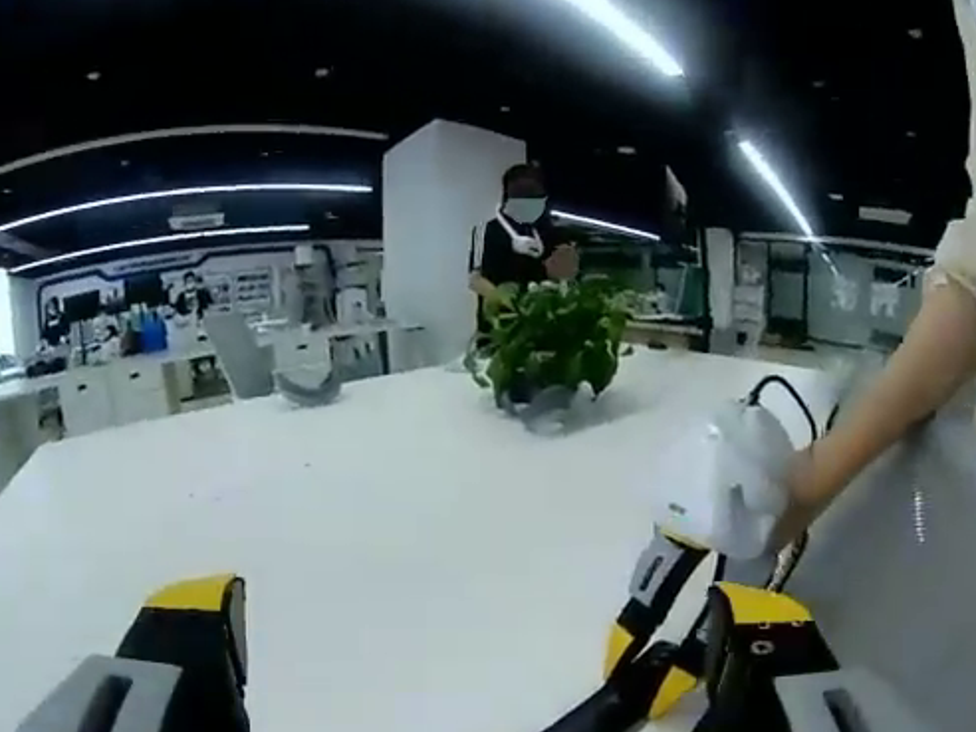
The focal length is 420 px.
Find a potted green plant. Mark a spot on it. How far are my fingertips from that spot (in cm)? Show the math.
Where the fingertips would meet: pixel (471, 539), depth ≈ 12.4 cm
Potted green plant: pixel (552, 332), depth ≈ 81.8 cm
Ahead = object depth - fingertip depth = 81.8 - 12.4 = 69.4 cm
Right of the fingertips ≈ 14.6 cm
Down from the fingertips ≈ -14.2 cm
Total distance = √(ahead² + right² + down²) = √(69.4² + 14.6² + (-14.2)²) = 72.3 cm
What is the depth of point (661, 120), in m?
2.845
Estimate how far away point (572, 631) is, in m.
0.289
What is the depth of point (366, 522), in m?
0.465
